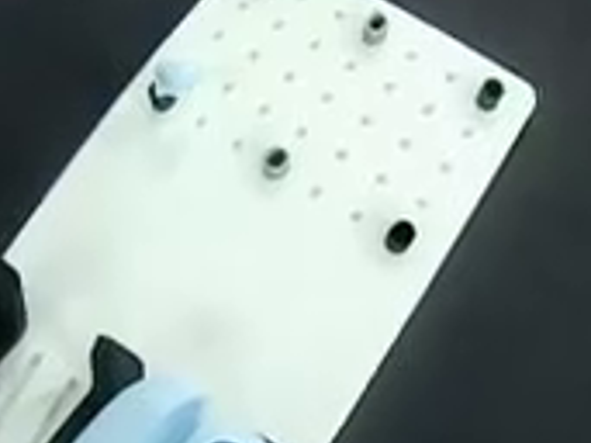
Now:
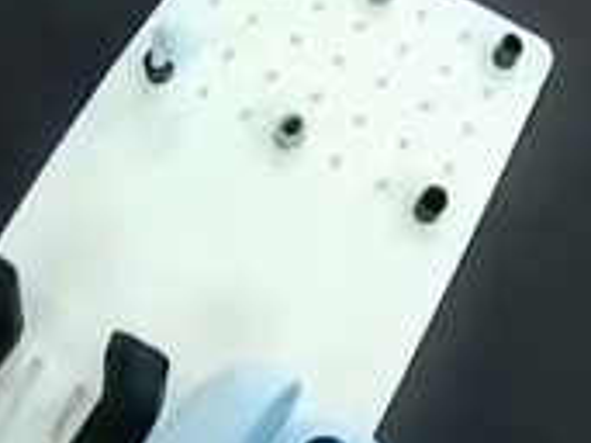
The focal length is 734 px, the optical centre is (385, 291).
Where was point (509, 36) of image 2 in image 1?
[492, 80]
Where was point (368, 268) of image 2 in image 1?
[335, 292]
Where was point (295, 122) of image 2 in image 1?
[280, 155]
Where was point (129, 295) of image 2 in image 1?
[122, 304]
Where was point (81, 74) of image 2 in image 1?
[90, 100]
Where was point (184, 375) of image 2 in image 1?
[163, 380]
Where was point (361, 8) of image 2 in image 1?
[354, 48]
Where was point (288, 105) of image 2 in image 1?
[276, 139]
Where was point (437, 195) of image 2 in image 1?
[406, 229]
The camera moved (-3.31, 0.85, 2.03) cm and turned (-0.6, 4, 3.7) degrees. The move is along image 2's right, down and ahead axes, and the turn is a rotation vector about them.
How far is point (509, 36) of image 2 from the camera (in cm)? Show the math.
Same point in image 1: (492, 80)
Lens distortion: too large to triangulate
Depth by eye ≈ 29.3 cm
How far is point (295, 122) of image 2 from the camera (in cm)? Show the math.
Same point in image 1: (280, 155)
Lens distortion: small
With the camera's turn undone = (280, 155) rotated by (0.6, -4, -3.7) degrees = (218, 154)
Parallax in x = 218 − 295 = -77 px
Pixels from centre = 218 − 385 = -167 px
Depth = (focal length × move right − pixels from centre × move ahead) ÷ parallax = (734 × (-3.31) − (-167) × 2.03) ÷ (-77) = (-2429.54 − (-339.01)) ÷ (-77) = -2090.53 ÷ (-77) = 27.1 cm
